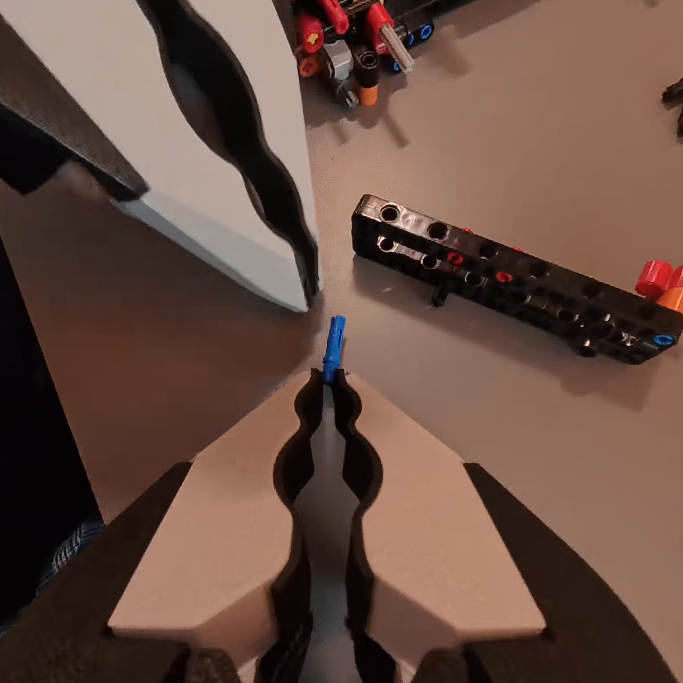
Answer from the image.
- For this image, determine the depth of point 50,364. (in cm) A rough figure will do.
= 16
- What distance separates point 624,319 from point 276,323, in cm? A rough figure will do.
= 11
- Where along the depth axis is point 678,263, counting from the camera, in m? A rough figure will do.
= 0.17
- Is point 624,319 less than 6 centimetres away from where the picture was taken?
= No.
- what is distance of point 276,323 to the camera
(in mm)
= 165
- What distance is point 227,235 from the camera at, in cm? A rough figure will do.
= 13
